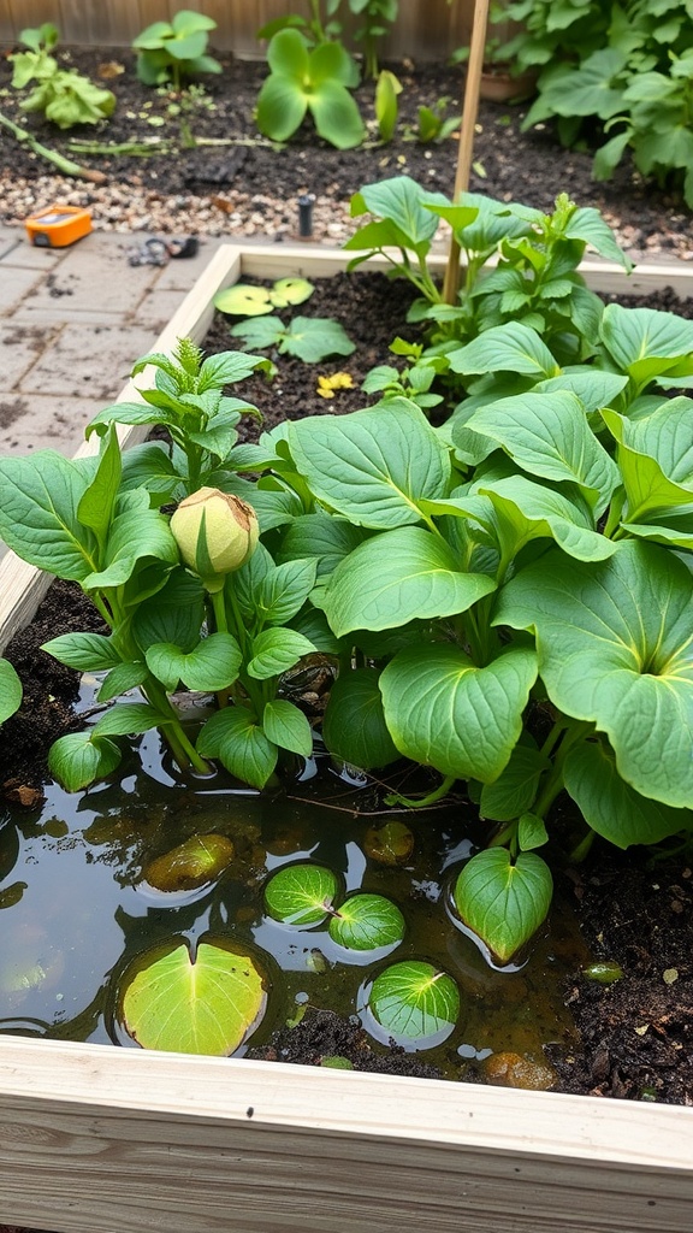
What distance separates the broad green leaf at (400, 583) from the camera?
1040 millimetres
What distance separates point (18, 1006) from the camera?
1076 millimetres
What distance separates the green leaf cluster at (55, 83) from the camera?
2449 millimetres
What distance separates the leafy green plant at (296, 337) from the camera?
1684 millimetres
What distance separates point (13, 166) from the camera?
2400 millimetres
